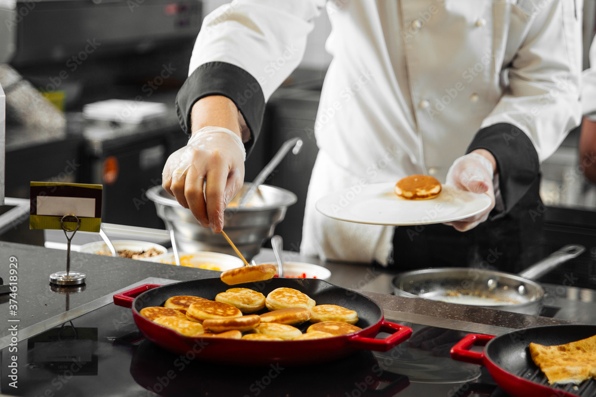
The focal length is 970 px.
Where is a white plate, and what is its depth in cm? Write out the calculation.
Pixel: (399, 207)
Opposite edges: (317, 206), (489, 206)
Size in the image = 489 - 317 = 172 px
True size ≈ 26.3 cm
Depth = focal length × true size / size in the image = 970 × 26.3 / 172 = 148.3 cm
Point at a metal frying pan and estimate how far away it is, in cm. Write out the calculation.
Pixel: (264, 347)
Opposite edges: (114, 302), (409, 333)
Size in the image = √((409 - 114)² + (333 - 302)²) = 297 px
True size ≈ 34.6 cm
Depth = focal length × true size / size in the image = 970 × 34.6 / 297 = 113.0 cm
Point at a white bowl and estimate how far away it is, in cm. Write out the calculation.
Pixel: (202, 260)
Opposite edges: (148, 258), (244, 263)
Size in the image = √((244 - 148)² + (263 - 258)²) = 96 px
True size ≈ 16.1 cm
Depth = focal length × true size / size in the image = 970 × 16.1 / 96 = 162.7 cm
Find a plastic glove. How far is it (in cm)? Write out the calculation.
Pixel: (207, 174)
Opposite edges: (195, 217), (219, 127)
Size in the image = √((219 - 195)² + (217 - 127)²) = 93 px
True size ≈ 12.8 cm
Depth = focal length × true size / size in the image = 970 × 12.8 / 93 = 133.5 cm
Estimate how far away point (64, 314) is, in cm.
124.0
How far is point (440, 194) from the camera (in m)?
1.543
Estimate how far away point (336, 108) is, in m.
1.892
